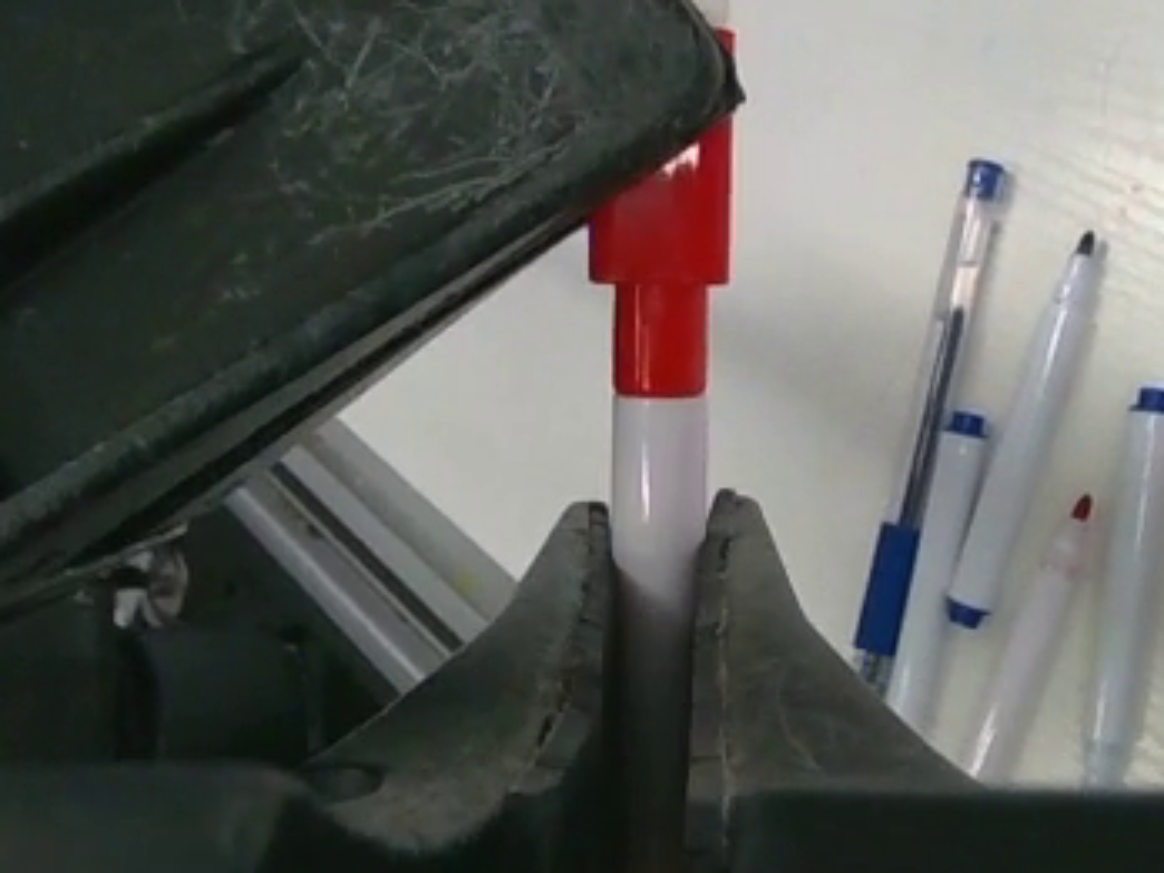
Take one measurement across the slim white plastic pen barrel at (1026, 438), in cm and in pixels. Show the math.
Actual size ≈ 8.6 cm
Endpoints: (965, 622), (1094, 235)
Size in the image = √((1094 − 965)² + (622 − 235)²) = 408 px
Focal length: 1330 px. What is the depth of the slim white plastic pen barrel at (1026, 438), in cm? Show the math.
Depth = focal length × actual size ÷ size in the image = 1330 × 8.6 ÷ 408 = 28.0 cm
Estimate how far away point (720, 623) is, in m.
0.104
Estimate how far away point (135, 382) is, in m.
0.110
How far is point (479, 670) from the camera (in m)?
0.095
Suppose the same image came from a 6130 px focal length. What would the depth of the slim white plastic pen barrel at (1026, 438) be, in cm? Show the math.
Depth = focal length × actual size ÷ size in the image = 6130 × 8.6 ÷ 408 = 129.2 cm
